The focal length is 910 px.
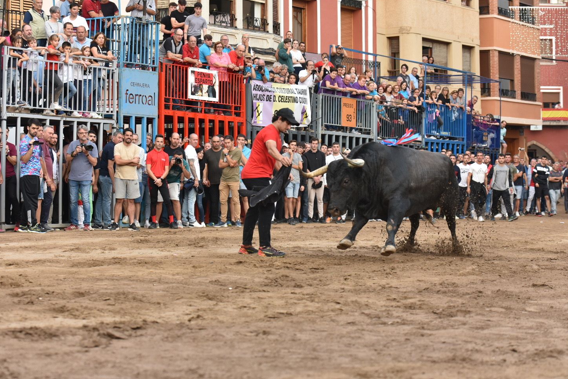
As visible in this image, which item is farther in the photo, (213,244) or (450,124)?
(450,124)

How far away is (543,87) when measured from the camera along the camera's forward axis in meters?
56.1

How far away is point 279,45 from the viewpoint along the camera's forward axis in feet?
78.3

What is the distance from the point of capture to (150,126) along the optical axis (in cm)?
2071

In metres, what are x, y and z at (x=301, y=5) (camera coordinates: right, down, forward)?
(0.65, -6.80, 33.68)

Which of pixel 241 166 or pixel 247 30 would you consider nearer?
pixel 241 166

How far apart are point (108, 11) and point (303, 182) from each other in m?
5.78

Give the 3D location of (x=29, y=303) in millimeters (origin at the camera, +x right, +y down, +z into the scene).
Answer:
(-2106, 940, 7539)

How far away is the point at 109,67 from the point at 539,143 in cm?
3975

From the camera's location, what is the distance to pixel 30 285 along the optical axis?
8.73 meters

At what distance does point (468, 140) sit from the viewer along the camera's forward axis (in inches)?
1214

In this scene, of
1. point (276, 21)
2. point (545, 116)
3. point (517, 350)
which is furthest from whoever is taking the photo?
point (545, 116)

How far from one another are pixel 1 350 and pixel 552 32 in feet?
180

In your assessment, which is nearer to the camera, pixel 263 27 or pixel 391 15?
pixel 263 27

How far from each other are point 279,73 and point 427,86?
11.4 m

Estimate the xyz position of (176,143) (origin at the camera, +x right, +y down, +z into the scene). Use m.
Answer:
(-2.18, -0.93, 18.52)

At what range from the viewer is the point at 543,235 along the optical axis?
62.1 feet

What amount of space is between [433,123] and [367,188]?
1645cm

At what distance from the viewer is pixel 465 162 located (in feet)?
85.8

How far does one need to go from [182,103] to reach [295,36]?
13.9 m

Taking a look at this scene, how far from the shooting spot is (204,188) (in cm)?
1952

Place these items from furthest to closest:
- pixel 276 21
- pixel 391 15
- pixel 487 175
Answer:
pixel 391 15 > pixel 276 21 > pixel 487 175

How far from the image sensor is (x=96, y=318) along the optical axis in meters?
6.89
